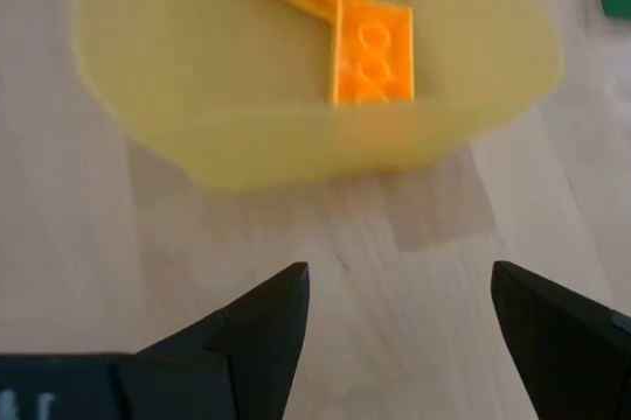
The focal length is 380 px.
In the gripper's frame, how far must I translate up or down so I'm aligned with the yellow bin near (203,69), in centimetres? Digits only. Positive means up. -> 5.7
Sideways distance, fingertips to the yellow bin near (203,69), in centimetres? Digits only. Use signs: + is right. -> -7.5
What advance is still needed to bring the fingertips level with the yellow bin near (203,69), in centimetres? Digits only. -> 6.7
